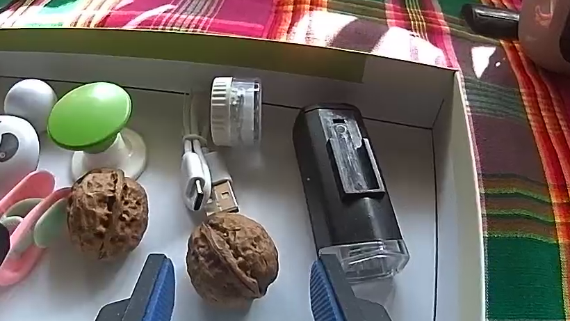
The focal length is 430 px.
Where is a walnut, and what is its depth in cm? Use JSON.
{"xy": [108, 206], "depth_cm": 13.3}
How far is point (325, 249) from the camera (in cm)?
13.0
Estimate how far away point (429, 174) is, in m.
0.161
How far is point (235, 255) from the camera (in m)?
0.122
